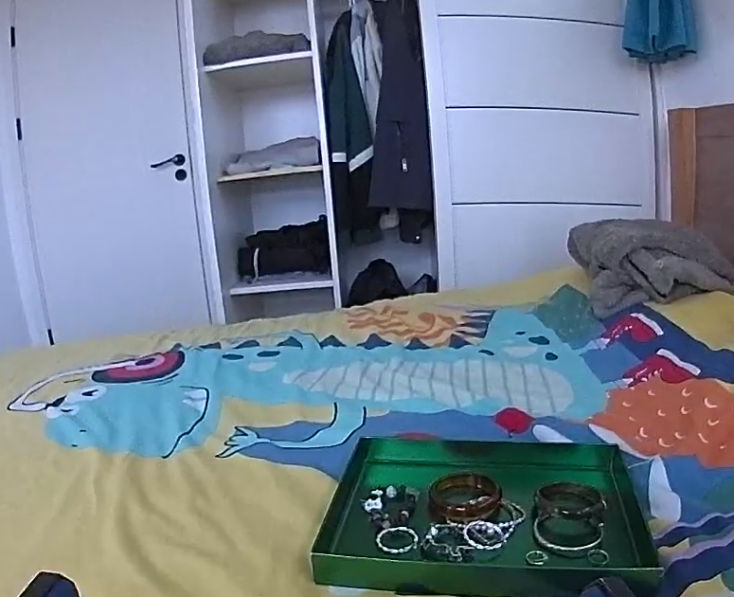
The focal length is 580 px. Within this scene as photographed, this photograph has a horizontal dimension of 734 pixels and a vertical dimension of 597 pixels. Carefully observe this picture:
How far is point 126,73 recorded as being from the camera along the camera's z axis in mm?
2230

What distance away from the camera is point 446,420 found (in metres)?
0.742

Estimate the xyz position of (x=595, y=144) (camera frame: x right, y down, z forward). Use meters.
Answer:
(0.714, -0.506, 1.708)

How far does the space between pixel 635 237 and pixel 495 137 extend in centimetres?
80.0

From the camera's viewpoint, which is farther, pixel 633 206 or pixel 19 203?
pixel 19 203

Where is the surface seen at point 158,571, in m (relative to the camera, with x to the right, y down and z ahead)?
(-0.193, 0.247, 0.471)

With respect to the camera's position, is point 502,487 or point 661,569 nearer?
point 661,569

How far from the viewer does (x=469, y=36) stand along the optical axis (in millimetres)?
1649

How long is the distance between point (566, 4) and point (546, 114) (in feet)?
1.264

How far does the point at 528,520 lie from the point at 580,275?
91.0 cm

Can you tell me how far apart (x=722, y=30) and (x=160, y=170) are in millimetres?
2096

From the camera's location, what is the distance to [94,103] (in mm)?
2260

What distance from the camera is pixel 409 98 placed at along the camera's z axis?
1.739 metres

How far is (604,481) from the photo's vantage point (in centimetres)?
58.2

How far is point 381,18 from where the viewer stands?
1794 millimetres

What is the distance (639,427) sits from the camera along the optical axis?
665mm

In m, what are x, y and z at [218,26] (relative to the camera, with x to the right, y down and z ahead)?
(-0.506, -1.001, 1.899)

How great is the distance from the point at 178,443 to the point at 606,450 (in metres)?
0.535

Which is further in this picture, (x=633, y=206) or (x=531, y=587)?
(x=633, y=206)

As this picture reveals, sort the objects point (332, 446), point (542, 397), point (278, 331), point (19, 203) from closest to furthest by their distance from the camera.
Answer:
point (332, 446) → point (542, 397) → point (278, 331) → point (19, 203)

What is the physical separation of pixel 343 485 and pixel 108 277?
2191 millimetres

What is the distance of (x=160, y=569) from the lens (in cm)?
47.7

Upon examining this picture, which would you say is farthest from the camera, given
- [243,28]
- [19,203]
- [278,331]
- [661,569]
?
[19,203]
